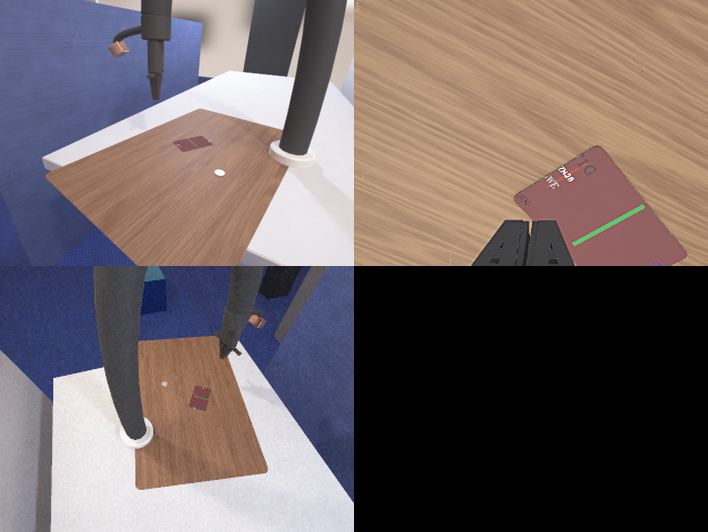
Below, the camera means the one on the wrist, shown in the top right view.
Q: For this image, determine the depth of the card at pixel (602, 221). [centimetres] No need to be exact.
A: 24 cm
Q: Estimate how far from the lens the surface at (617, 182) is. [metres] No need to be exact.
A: 0.23 m
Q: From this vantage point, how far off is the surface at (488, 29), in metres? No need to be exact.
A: 0.20 m
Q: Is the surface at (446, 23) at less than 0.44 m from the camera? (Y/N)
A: Y
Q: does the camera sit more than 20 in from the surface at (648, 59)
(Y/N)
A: N
